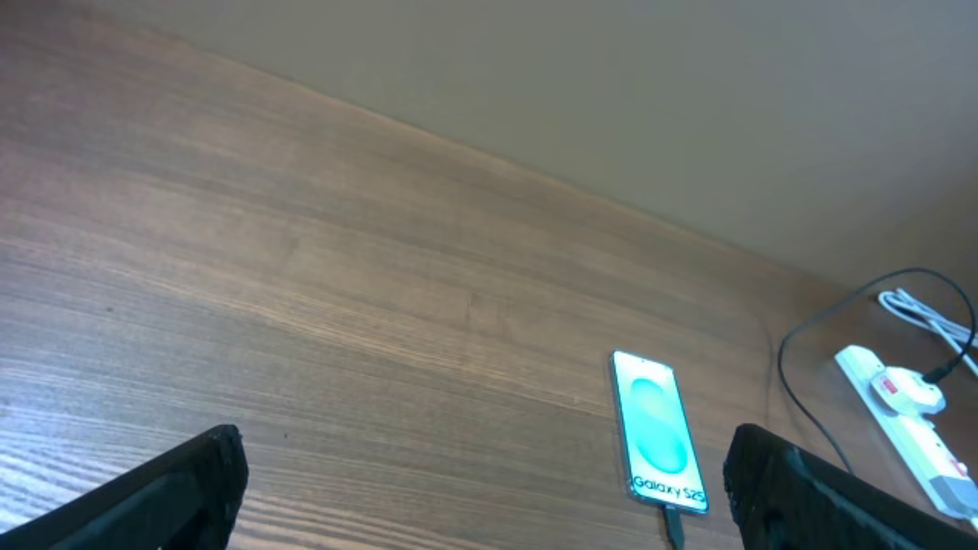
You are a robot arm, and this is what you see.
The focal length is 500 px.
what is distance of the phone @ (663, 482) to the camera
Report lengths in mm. About 388 mm.
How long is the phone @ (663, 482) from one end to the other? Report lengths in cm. About 13.9 cm, I think.
